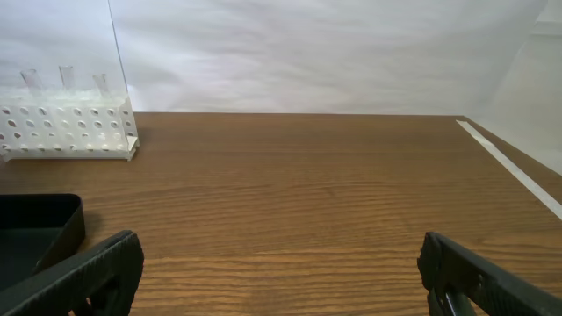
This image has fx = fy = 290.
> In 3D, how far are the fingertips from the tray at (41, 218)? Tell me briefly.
Distance from the claw tips to the tray at (41, 218) is estimated at 33.4 cm.
